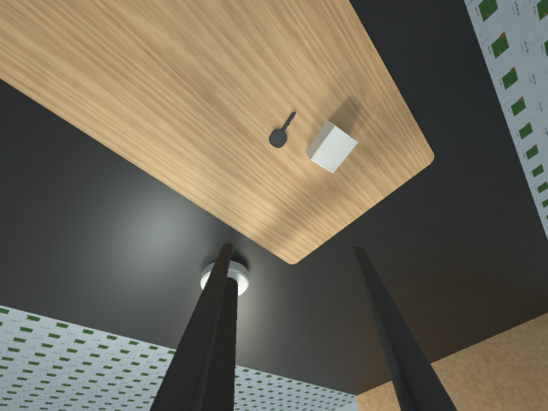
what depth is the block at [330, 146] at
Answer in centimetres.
Depth: 26.7 centimetres.

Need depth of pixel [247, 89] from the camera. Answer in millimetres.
It's roughly 250 millimetres from the lens.

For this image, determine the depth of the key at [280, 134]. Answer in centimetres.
About 27.9 centimetres from the camera.

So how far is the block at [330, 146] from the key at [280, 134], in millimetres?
That's roughly 67 millimetres.

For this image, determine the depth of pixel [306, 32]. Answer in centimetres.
Looks like 22.7 centimetres.

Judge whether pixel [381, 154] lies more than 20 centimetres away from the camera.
Yes

